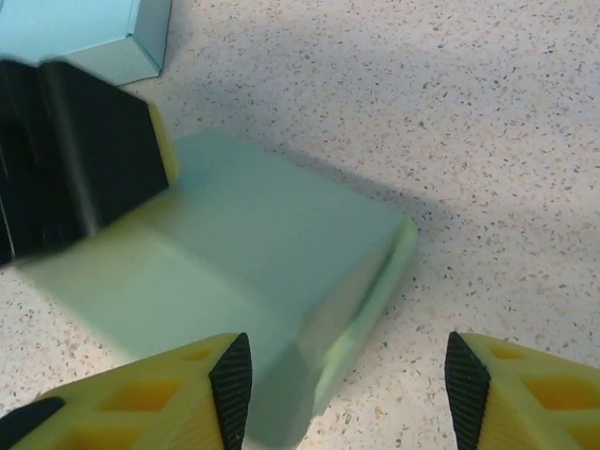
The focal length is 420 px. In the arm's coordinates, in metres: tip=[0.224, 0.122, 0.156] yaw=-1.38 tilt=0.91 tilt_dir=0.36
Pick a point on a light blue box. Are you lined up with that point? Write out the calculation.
Light blue box: pixel (98, 18)
Spot straight below the gripper: (404, 375)
Error right in the picture ≈ -0.227 m
Error up in the picture ≈ 0.269 m
Picture right, in the arm's axes = (cos(yaw), sin(yaw)) = (cos(-1.38), sin(-1.38)) = (0.190, -0.982)
Picture up, in the arm's axes = (-sin(yaw), cos(yaw)) = (0.982, 0.190)
Move = error right × picture right + error up × picture up = -0.227 × (0.190, -0.982) + 0.269 × (0.982, 0.190) = (0.221, 0.274) m
Goal = tip + move = (0.224, 0.122) + (0.221, 0.274) = (0.445, 0.396) m
Distance to move = √(0.221² + 0.274²) = 0.352 m
Lined up (within 0.02 m)? 0.352 ≥ 0.02, so no
